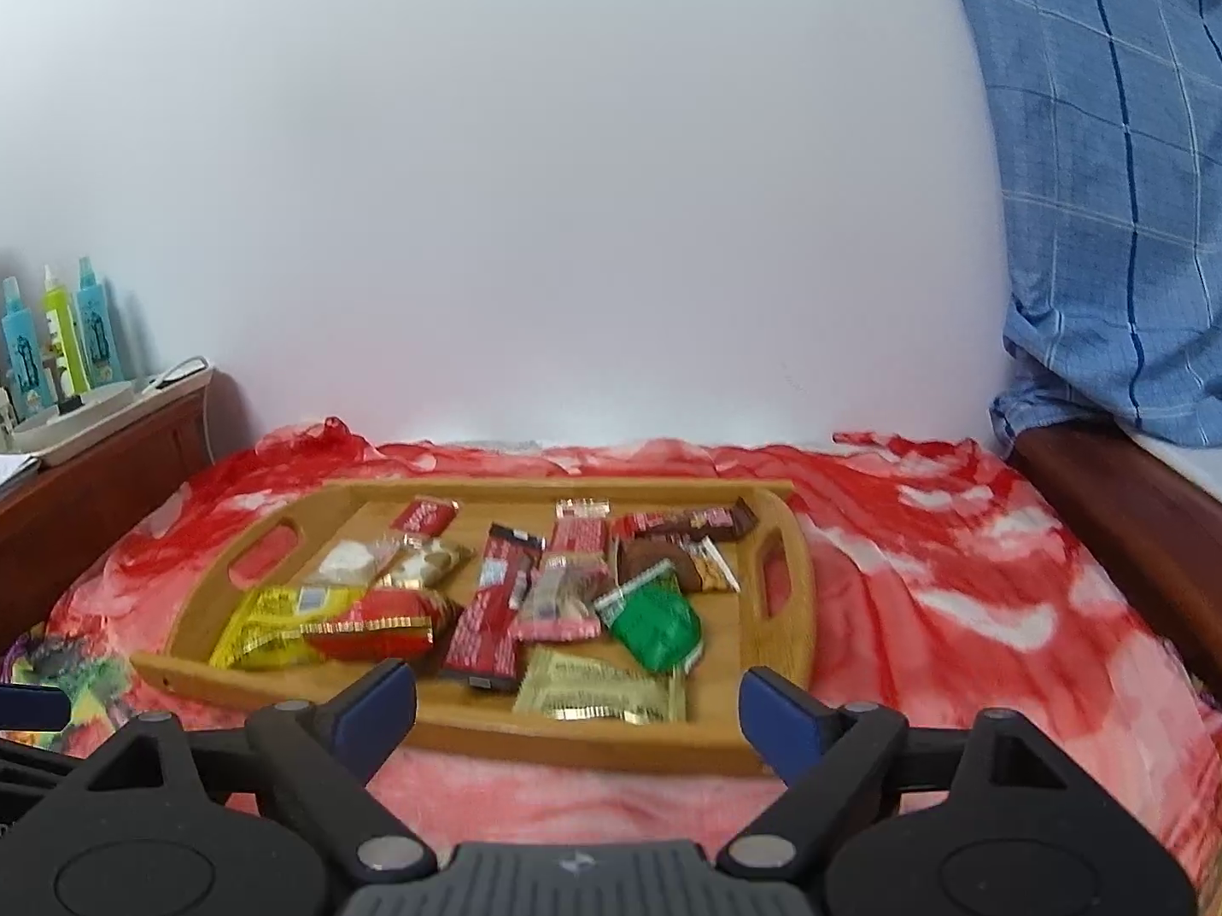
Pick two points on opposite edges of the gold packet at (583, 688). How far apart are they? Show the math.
True span ≈ 7.5 cm
Opposite edges: (524, 678), (685, 707)
Span in the image = √((685 − 524)² + (707 − 678)²) = 164 px
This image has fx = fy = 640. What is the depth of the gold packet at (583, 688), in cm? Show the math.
Depth = focal length × true span / span in the image = 640 × 7.5 / 164 = 29.3 cm
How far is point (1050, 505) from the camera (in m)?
0.456
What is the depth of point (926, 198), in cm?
52.3
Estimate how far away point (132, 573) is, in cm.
47.8
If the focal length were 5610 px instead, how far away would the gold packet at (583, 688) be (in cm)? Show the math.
Depth = focal length × true span / span in the image = 5610 × 7.5 / 164 = 256.6 cm
